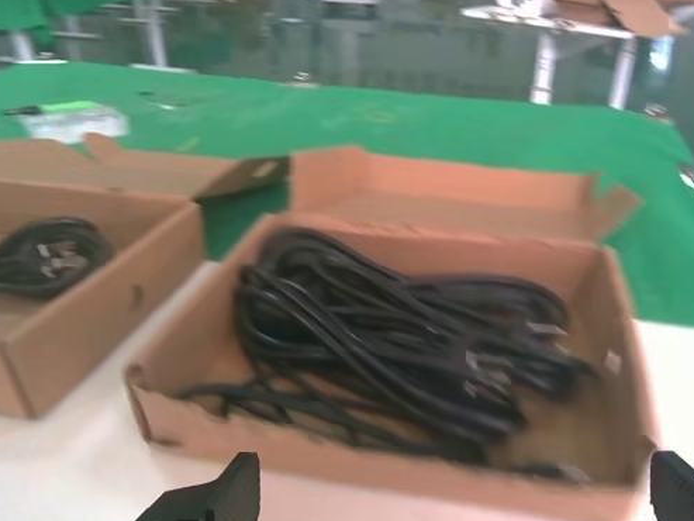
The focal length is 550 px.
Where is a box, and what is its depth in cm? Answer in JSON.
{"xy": [423, 216], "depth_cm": 52.4}
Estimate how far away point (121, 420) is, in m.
0.299
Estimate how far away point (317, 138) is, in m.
0.702
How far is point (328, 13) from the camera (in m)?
4.957
